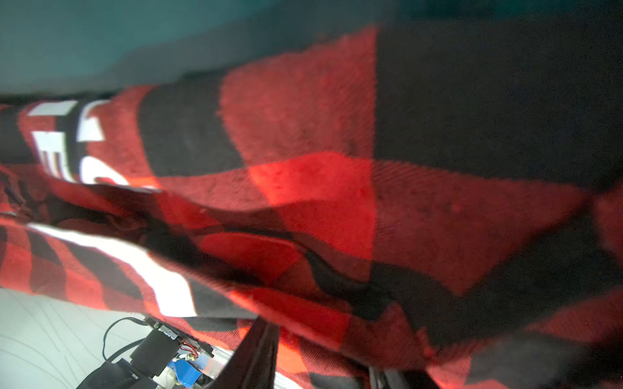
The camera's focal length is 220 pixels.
### Which of these two is further from the camera: the spot at (263, 102), the spot at (134, 35)?
Of the spot at (263, 102) and the spot at (134, 35), the one sitting further away is the spot at (134, 35).

### How far into the scene is the spot at (370, 246), counting from the camera?
In this image, the depth of the spot at (370, 246) is roughly 6.5 centimetres.

### What distance is there between the spot at (213, 328) and the spot at (370, 246)?
The distance from the spot at (213, 328) to the spot at (370, 246) is 9.9 centimetres.

### distance camera the spot at (162, 152)
The distance from the camera to the spot at (162, 152) comes out to 5.9 centimetres.

### Tell me the distance from the viewpoint to the spot at (106, 373).
The estimated depth of the spot at (106, 373) from the camera is 34.1 centimetres.

### I want to know how far the spot at (263, 102) is from the spot at (106, 373).
The segment joining the spot at (263, 102) and the spot at (106, 373) has a length of 51.8 centimetres.

### How far does the spot at (213, 328) lie from the point of view of this shot?
Seen from the camera, the spot at (213, 328) lies at a depth of 11.3 centimetres.

